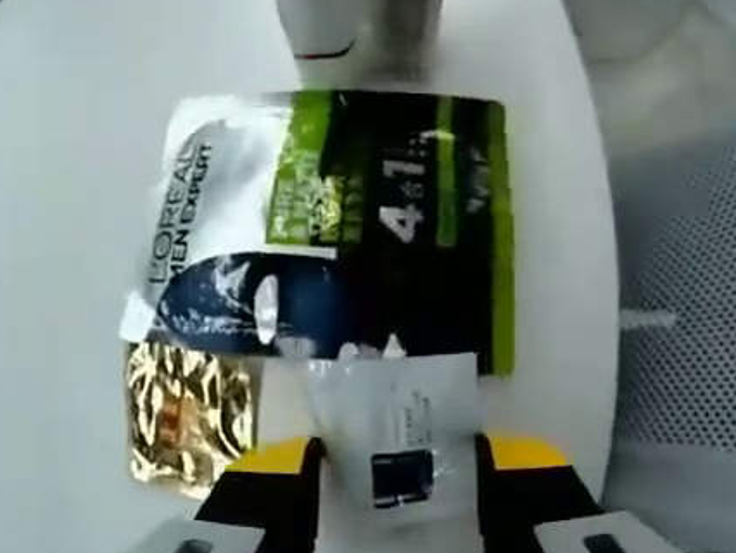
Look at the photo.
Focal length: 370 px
**Question:** the depth at the green-and-black sachet near [367, 228]?
**Answer:** 13.5 centimetres

**Question:** Can you see whether the spot at [164, 88] or the spot at [678, 393] is farther from the camera?
**Answer:** the spot at [164, 88]

**Question:** Estimate how far from the lens the spot at [448, 429] is.
**Answer:** 11.7 centimetres

**Question:** What's the distance from my viewpoint to the gold sachet near [185, 413]?
**Answer:** 12.6 centimetres

**Question:** Find the distance between the spot at [327, 457] and the camera.
**Answer:** 11.7 centimetres

